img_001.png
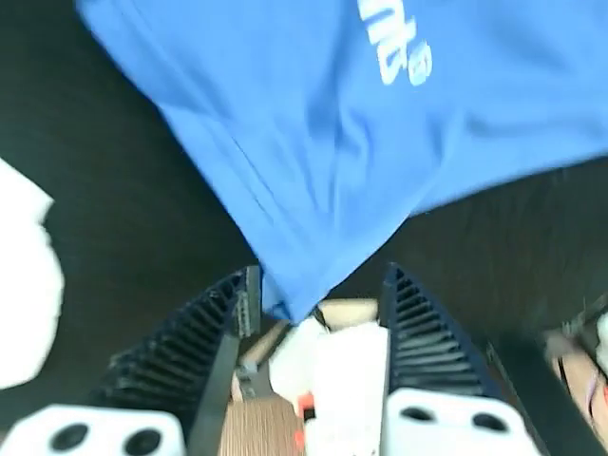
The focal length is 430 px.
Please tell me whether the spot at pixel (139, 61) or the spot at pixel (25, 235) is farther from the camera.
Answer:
The spot at pixel (25, 235)
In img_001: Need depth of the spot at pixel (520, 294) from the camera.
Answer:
~25.9 cm
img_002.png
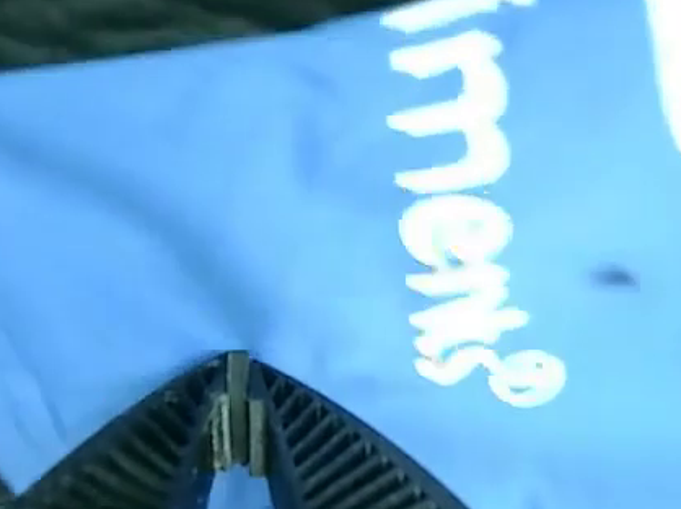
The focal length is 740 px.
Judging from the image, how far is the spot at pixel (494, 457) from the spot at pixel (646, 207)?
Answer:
~5.0 cm
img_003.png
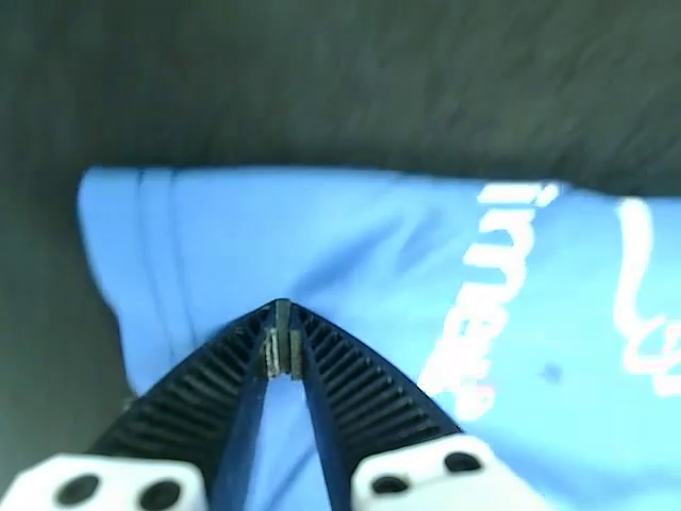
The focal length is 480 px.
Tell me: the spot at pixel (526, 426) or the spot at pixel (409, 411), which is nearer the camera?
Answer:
The spot at pixel (409, 411)
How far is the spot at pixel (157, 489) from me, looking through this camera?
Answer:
~7.2 cm
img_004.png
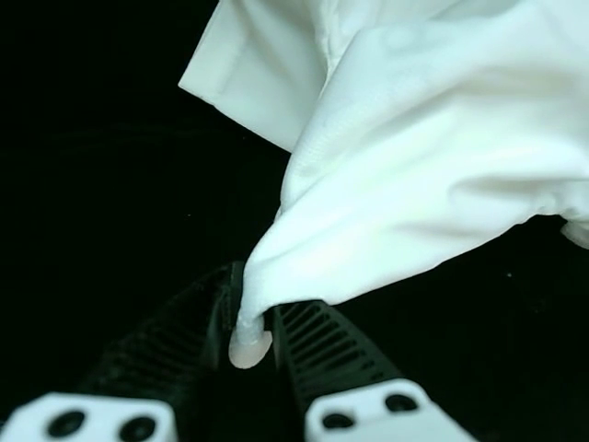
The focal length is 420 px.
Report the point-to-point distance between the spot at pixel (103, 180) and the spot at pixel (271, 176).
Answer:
~8.3 cm
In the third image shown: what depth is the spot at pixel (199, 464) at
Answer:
~7.9 cm
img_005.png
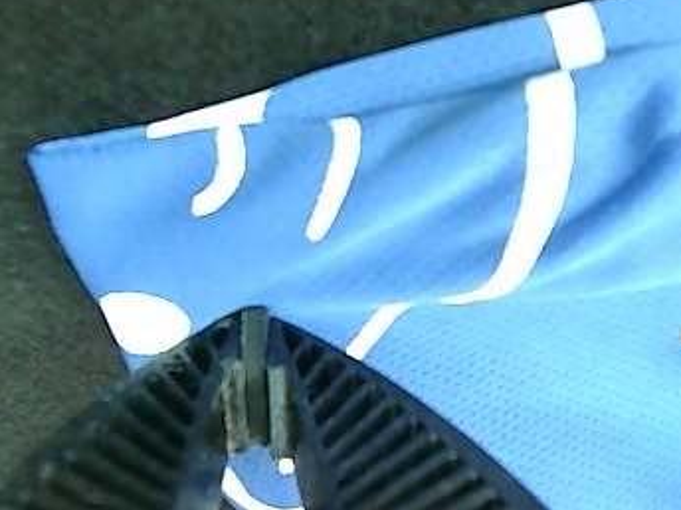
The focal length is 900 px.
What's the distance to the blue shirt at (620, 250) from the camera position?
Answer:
~14.0 cm
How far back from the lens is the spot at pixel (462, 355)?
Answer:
~15.0 cm
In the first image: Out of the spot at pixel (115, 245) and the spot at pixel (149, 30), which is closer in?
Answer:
The spot at pixel (149, 30)
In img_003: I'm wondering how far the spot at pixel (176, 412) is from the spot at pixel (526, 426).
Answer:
~10.7 cm
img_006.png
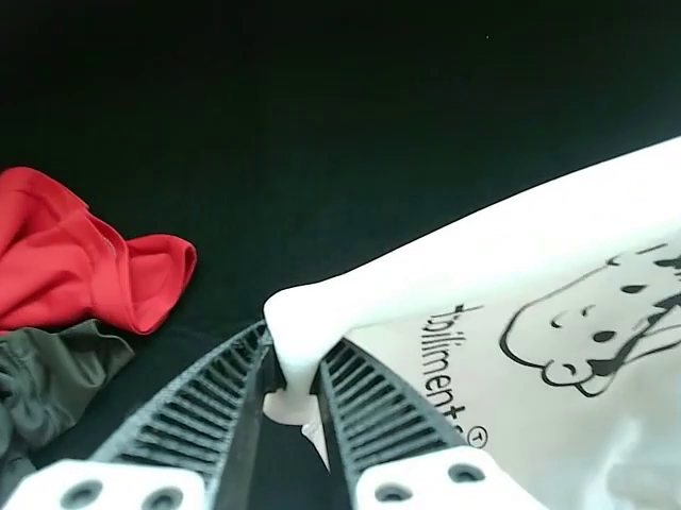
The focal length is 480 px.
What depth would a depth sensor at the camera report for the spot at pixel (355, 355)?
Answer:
~11.1 cm
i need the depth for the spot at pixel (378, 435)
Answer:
~8.6 cm
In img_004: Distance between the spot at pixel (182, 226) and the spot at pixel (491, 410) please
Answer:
~19.1 cm
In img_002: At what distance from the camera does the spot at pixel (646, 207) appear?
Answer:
~12.0 cm
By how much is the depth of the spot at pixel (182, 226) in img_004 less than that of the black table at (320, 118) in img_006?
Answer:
13.8 cm
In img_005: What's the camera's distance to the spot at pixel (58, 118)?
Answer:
~12.4 cm
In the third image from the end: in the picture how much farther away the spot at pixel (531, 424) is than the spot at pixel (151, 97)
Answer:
~3.2 cm
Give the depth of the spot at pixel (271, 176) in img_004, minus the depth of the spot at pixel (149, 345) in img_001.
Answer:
10.8 cm
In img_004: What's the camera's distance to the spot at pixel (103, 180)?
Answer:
~20.6 cm
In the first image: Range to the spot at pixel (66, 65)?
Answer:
~16.7 cm
